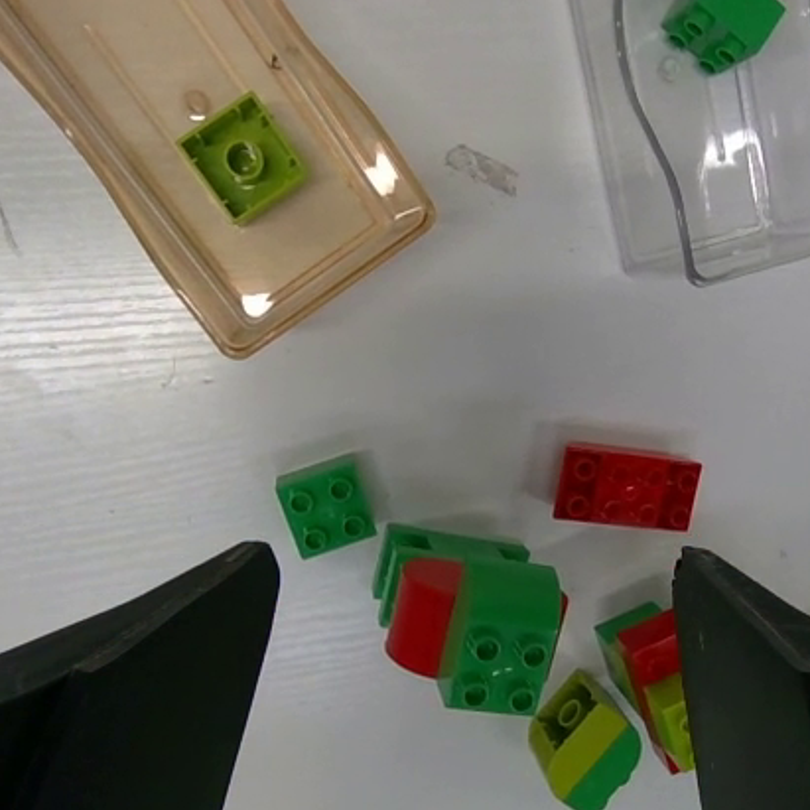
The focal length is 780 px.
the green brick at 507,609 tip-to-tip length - 5.0 cm.
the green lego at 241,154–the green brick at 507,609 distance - 18.5 cm.
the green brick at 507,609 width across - 3.5 cm.
